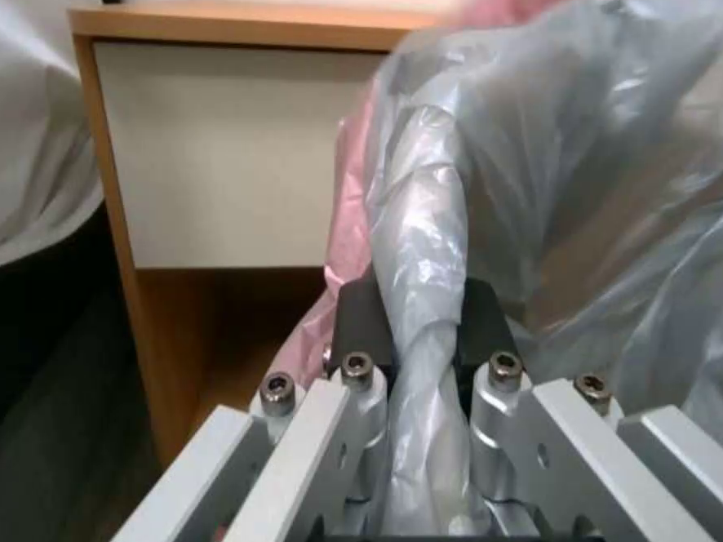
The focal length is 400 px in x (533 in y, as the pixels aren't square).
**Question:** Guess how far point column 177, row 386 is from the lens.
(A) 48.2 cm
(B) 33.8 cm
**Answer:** A

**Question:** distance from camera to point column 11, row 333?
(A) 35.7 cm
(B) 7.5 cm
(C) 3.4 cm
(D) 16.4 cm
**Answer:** A

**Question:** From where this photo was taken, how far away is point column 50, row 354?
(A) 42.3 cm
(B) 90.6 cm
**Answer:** A

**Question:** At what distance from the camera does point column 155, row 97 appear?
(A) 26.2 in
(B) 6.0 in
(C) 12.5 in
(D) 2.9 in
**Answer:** C

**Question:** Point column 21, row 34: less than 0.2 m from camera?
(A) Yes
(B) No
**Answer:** B

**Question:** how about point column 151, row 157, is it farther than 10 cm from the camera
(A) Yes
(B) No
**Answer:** A

